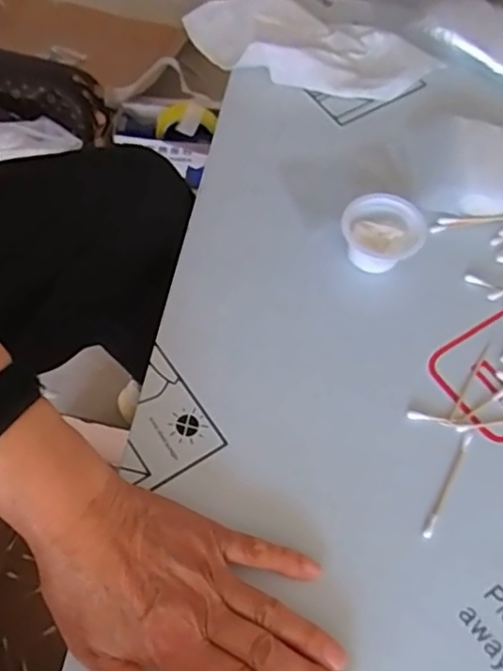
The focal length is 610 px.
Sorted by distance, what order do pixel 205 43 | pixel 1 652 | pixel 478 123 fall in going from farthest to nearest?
pixel 1 652 > pixel 205 43 > pixel 478 123

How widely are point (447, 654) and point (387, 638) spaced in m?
0.03

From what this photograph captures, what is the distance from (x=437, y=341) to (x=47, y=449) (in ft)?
0.84

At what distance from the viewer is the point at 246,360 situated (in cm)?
42.8

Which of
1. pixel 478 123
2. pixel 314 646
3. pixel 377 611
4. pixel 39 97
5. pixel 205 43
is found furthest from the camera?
pixel 39 97

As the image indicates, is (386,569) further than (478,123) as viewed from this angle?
No

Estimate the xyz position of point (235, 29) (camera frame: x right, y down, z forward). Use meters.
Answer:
(-0.016, -0.252, 0.535)

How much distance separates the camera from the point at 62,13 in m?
1.18

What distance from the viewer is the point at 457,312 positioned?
423 millimetres

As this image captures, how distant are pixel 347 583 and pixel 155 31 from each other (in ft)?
3.56

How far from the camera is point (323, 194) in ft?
1.52

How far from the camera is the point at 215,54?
52.4 cm

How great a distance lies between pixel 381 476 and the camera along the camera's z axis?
372 mm

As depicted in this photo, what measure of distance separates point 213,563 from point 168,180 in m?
0.27

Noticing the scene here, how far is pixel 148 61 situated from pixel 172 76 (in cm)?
6.6

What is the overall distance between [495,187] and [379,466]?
0.722 feet

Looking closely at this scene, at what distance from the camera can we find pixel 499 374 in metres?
0.40

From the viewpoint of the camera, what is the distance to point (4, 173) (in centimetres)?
40.4

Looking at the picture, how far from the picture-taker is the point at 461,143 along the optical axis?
1.558ft

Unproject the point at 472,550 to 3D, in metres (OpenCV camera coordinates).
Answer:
(0.123, 0.122, 0.347)

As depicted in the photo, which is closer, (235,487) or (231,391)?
(235,487)

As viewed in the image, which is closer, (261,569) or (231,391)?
(261,569)

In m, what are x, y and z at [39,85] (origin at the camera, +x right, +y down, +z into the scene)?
(-0.315, -0.365, 0.914)
